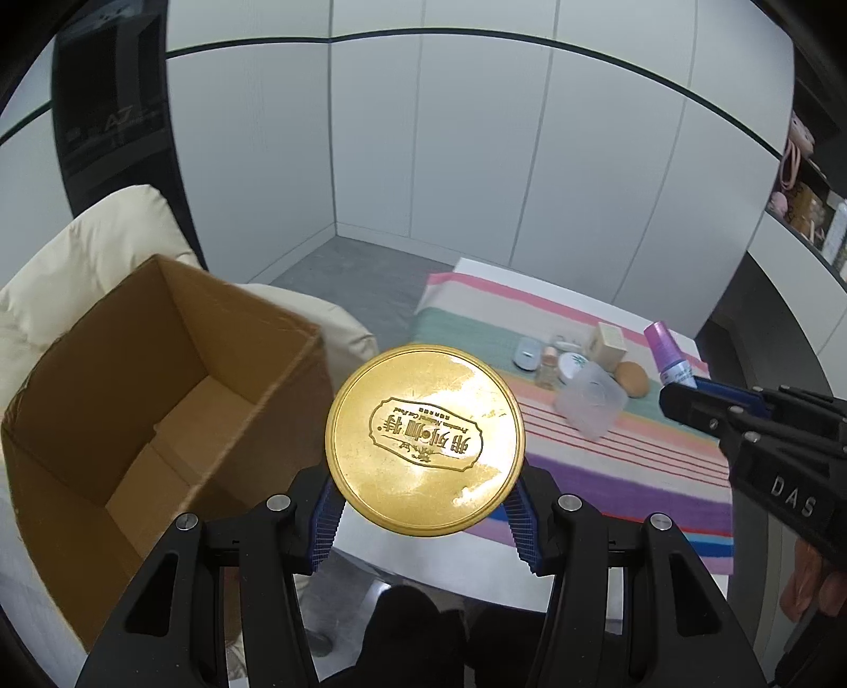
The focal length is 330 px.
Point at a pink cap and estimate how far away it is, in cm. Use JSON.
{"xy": [663, 345], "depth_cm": 13.7}
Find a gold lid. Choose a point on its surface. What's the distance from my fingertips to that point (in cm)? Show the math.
Where the fingertips would meet: at (420, 442), depth ≈ 13.1 cm
Gold lid: at (424, 428), depth ≈ 8.6 cm
Ahead = object depth - fingertip depth = 8.6 - 13.1 = -4.5 cm
Right of the fingertips ≈ 0.1 cm
Down from the fingertips ≈ -1.6 cm
Total distance = √(ahead² + right² + down²) = √((-4.5)² + 0.1² + (-1.6)²) = 4.8 cm
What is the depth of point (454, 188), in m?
1.147
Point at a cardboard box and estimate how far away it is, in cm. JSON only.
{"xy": [186, 395], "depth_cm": 38.7}
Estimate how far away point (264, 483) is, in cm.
19.9
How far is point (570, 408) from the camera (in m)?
0.362
